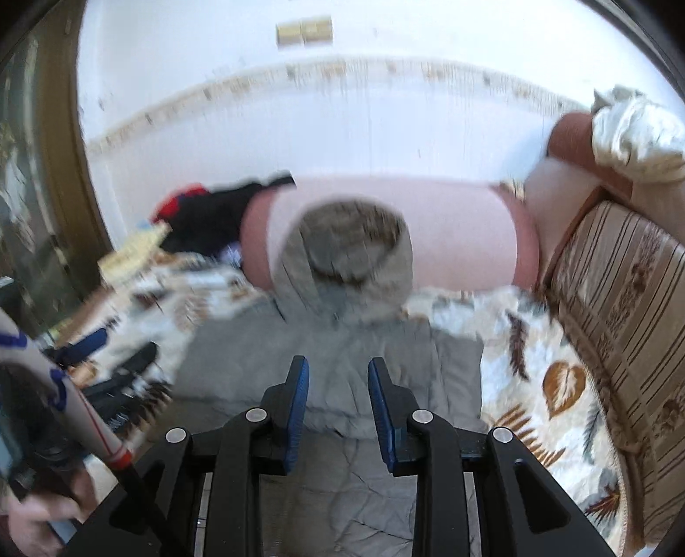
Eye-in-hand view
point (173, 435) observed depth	6 centimeters
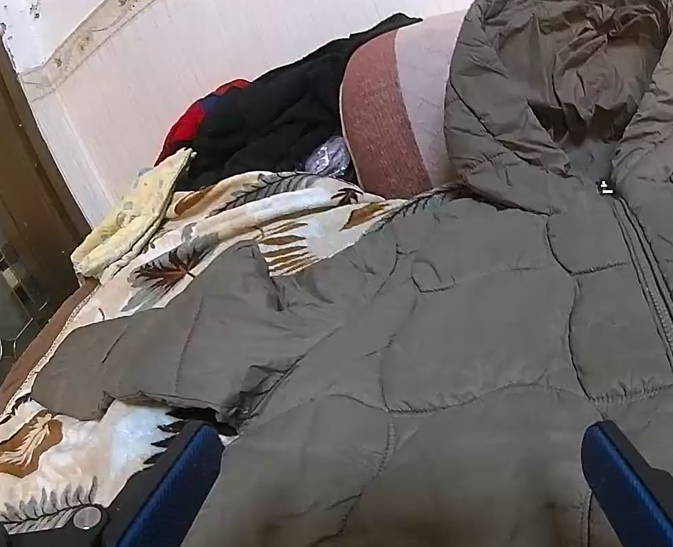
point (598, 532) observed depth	11 centimeters
